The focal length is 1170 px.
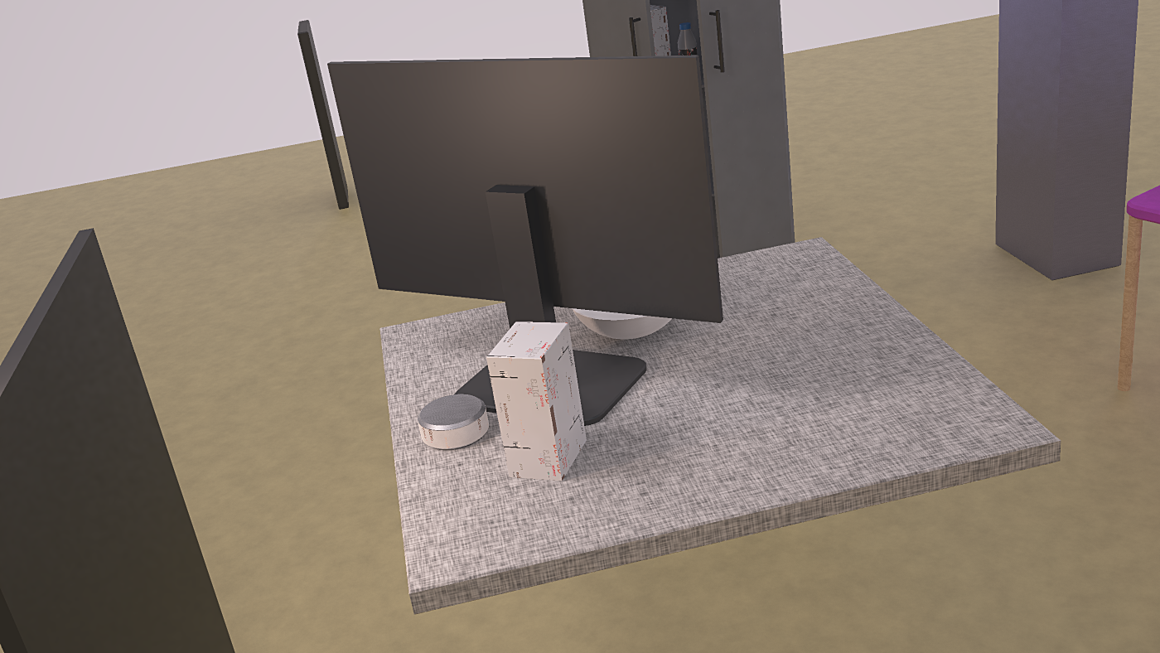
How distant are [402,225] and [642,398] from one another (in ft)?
1.27

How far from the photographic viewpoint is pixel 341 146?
18.545 feet

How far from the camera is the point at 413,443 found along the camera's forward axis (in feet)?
4.76

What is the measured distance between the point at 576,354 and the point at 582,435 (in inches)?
8.79

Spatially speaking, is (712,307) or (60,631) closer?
(60,631)

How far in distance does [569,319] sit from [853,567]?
0.92m

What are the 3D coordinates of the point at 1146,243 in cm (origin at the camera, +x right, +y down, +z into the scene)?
(165.8, -24.4, 342.7)

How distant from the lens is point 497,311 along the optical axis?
1.78 metres

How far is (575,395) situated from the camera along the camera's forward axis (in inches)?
53.61

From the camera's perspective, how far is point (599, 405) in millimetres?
1454

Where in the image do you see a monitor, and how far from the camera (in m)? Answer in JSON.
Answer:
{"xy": [538, 191], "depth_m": 1.407}

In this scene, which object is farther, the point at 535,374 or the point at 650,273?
the point at 650,273

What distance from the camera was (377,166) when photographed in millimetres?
1512

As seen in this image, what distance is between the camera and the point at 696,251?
1.34m

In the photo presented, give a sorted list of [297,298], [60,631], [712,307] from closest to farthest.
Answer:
[60,631], [712,307], [297,298]

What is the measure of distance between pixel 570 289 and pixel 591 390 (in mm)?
137

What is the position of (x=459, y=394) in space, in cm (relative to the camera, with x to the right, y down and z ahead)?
(-15.2, 8.6, 147.7)

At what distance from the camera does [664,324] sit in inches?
63.45
